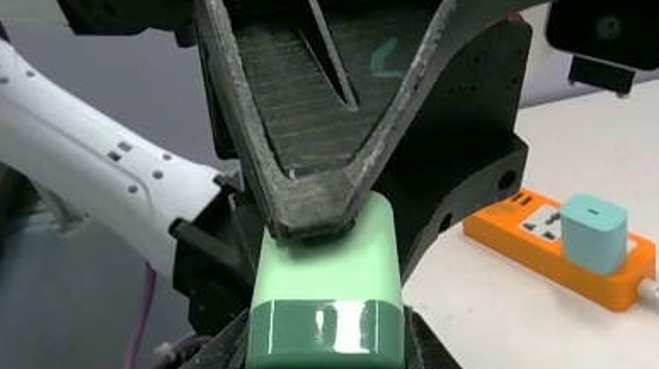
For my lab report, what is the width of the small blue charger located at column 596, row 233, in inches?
1.7 inches
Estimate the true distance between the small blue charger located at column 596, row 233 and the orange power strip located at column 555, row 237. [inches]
2.4 inches
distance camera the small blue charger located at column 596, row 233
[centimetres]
44.3 centimetres
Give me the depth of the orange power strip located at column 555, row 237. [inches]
19.8 inches
